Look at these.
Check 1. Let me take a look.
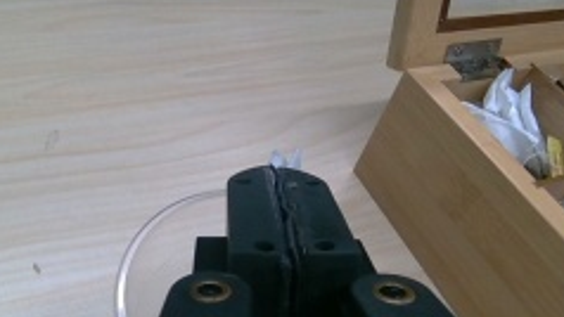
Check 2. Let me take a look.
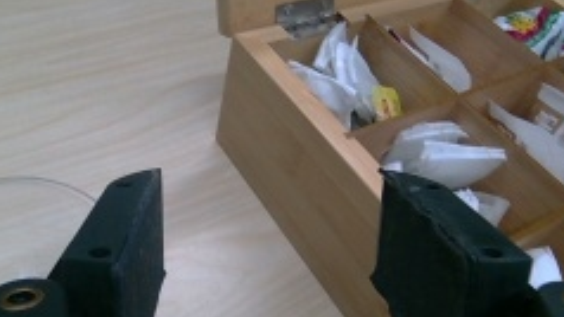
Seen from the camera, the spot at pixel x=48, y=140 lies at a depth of 11.1 inches.
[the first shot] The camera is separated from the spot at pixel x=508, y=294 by 9.0 inches.
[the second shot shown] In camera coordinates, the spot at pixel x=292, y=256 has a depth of 10.4 inches.
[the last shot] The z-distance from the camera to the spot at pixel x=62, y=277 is 2.8 inches.
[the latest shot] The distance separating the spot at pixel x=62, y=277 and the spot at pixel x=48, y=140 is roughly 9.4 inches.
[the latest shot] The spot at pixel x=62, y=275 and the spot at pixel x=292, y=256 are 7.9 inches apart.
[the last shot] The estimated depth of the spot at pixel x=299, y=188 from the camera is 9.7 inches.
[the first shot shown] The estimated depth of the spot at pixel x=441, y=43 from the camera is 10.6 inches.
